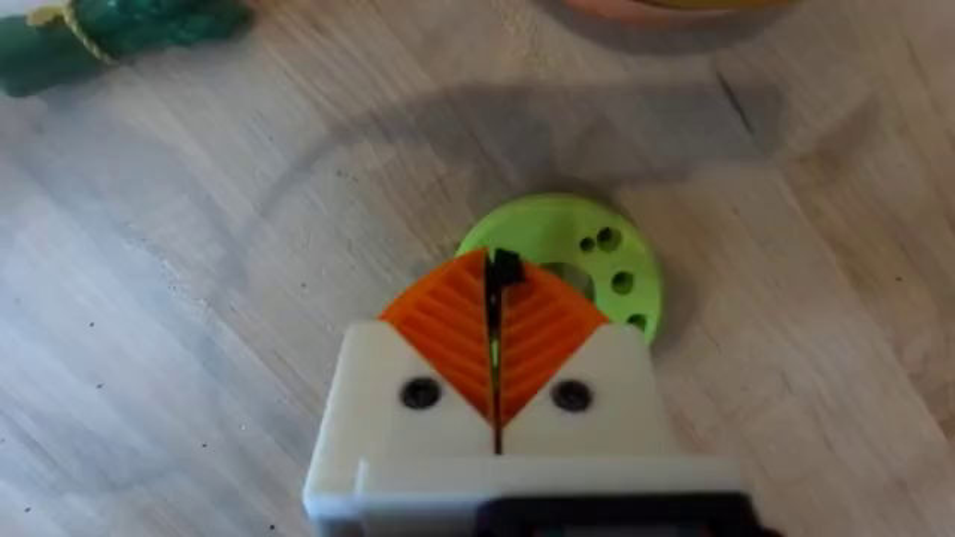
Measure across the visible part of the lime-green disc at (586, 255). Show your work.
True size ≈ 8.1 cm
Edges: (490, 211), (663, 291)
Size in pixels = √((663 - 490)² + (291 - 211)²) = 191 px
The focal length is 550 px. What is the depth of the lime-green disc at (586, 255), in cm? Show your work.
Depth = focal length × true size / size in pixels = 550 × 8.1 / 191 = 23.3 cm
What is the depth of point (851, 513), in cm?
28.4
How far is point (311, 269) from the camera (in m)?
0.238
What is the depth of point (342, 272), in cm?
23.9
